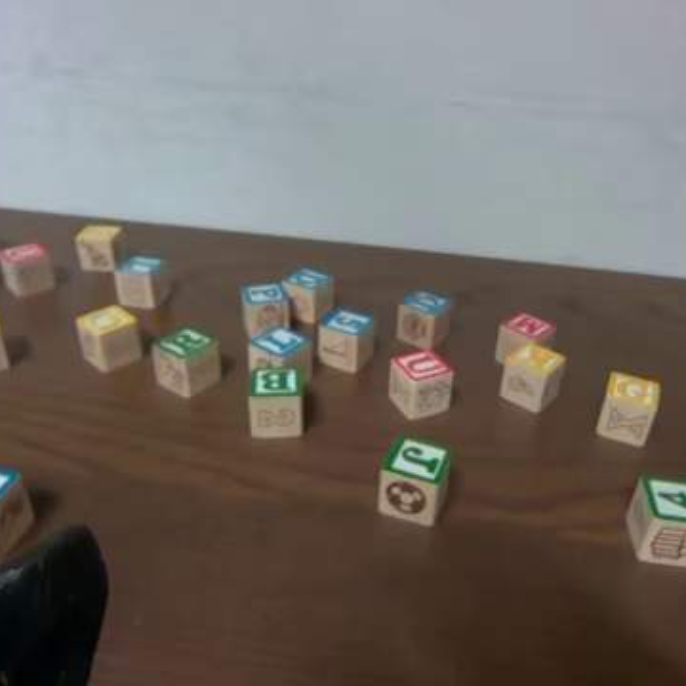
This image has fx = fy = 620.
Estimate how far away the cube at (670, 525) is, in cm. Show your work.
Physical span ≈ 4.0 cm
Edges: (665, 562), (677, 481)
Apparent span = √((677 − 665)² + (562 − 481)²) = 82 px
Distance = focal length × physical span ÷ apparent span = 620 × 4.0 ÷ 82 = 30.2 cm
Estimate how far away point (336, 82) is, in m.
0.55
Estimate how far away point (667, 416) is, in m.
0.41
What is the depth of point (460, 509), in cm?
33.1
